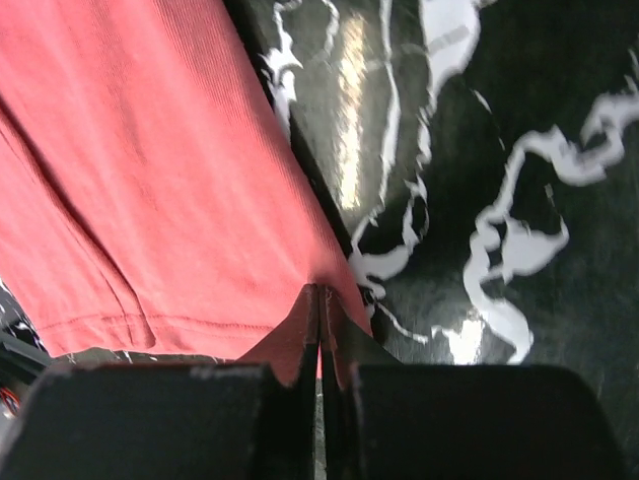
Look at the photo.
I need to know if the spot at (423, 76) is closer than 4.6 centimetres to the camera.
no
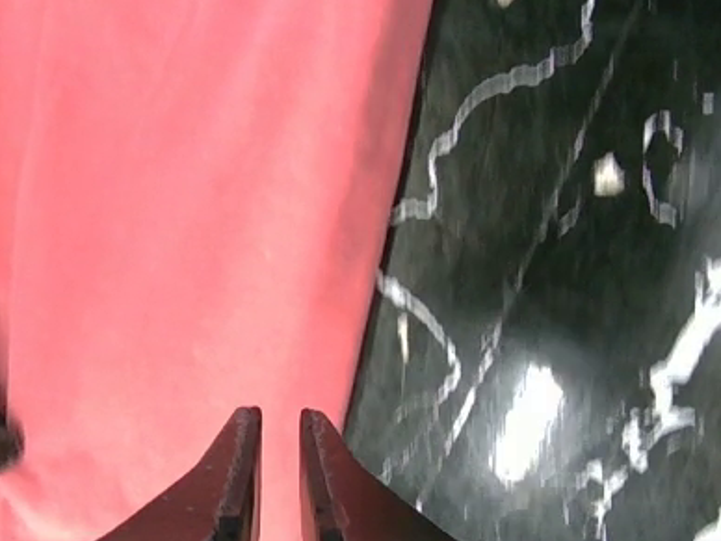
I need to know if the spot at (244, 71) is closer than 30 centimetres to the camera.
yes
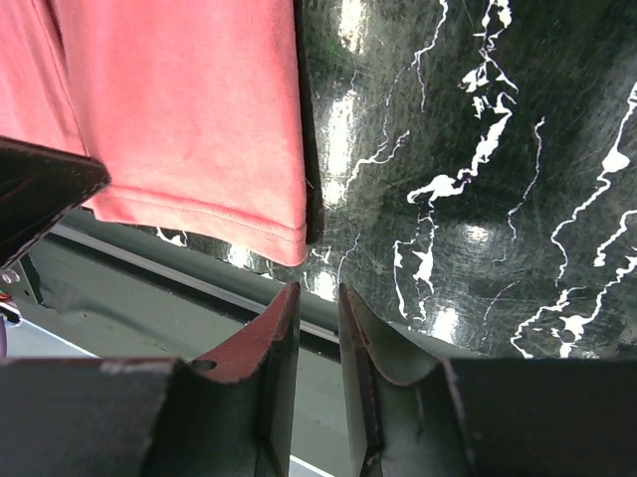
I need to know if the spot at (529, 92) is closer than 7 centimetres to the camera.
no
